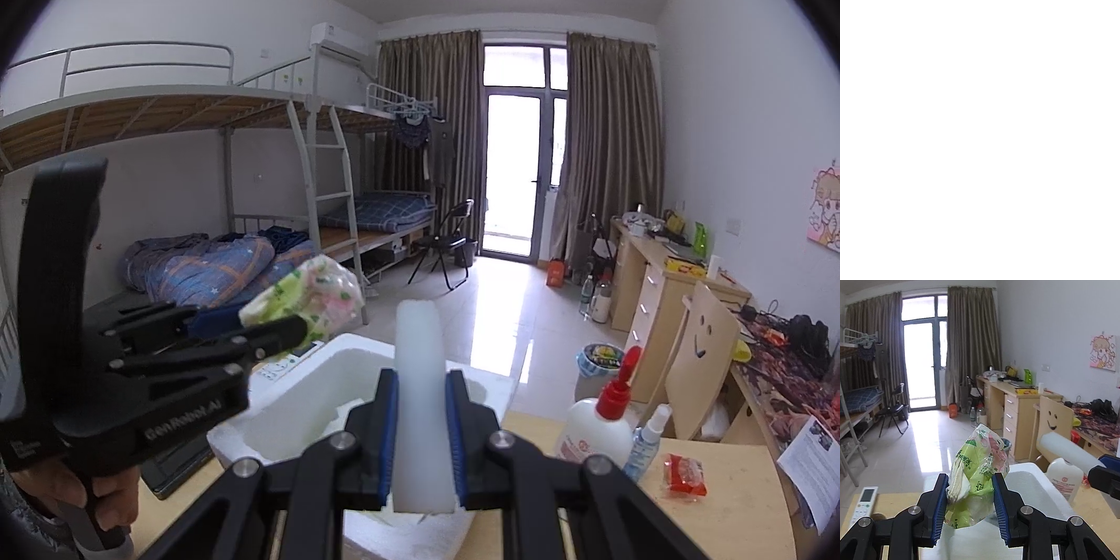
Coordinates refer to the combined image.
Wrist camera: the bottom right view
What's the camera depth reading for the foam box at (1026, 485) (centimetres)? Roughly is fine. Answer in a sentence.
The depth at the foam box at (1026, 485) is 24 centimeters.

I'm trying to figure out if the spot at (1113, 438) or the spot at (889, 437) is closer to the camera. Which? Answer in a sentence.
The nearer to the camera, of the spot at (1113, 438) and the spot at (889, 437), is the spot at (1113, 438).

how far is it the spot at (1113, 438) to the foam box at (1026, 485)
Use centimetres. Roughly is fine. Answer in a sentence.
The segment joining the spot at (1113, 438) and the foam box at (1026, 485) has a length of 78 centimeters.

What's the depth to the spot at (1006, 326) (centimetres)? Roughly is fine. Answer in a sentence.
The spot at (1006, 326) lies at roughly 288 centimeters from the camera.

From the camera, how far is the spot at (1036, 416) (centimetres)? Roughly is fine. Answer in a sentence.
The distance from the camera to the spot at (1036, 416) comes out to 126 centimeters.

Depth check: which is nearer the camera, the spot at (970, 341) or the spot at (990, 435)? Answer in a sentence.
The spot at (970, 341) and the spot at (990, 435) differ in depth, and the closer of them is the spot at (990, 435).

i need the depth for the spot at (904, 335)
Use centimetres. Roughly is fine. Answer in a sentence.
The photo places the spot at (904, 335) at a depth of 297 centimeters.

